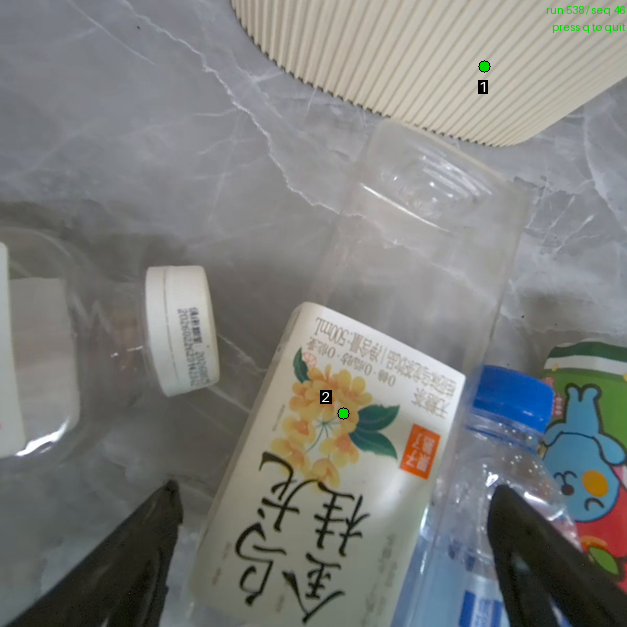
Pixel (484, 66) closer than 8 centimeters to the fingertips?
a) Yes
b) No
b
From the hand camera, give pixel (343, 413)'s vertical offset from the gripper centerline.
up 1.7 centimeters
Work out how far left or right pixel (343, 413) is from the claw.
right 0.3 centimeters
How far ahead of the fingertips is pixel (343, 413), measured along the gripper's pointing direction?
1.6 centimeters
